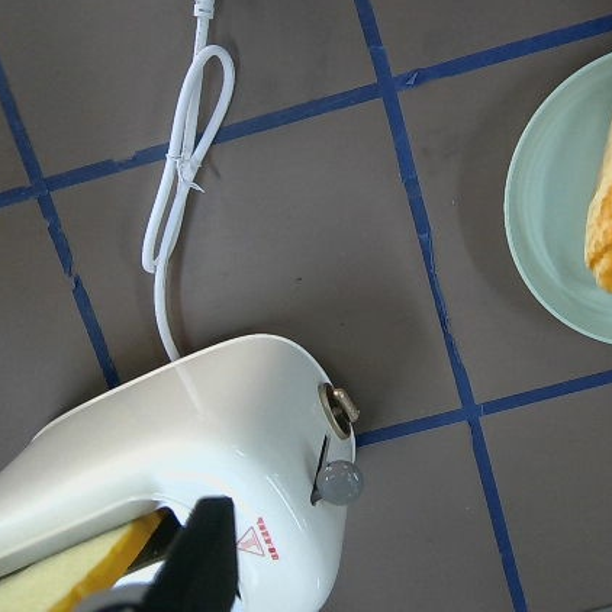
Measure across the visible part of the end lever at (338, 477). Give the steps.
Real span ≈ 2.2 cm
Edges: (336, 503), (341, 460)
Apparent span = √((341 - 336)² + (503 - 460)²) = 43 px
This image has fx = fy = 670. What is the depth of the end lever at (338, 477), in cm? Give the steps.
Depth = focal length · real span / apparent span = 670 · 2.2 / 43 = 34.3 cm
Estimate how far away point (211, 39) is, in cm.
43.8
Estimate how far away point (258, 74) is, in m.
0.44
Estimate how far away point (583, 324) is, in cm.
46.3
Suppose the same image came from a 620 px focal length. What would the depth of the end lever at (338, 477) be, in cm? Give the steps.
Depth = focal length · real span / apparent span = 620 · 2.2 / 43 = 31.7 cm
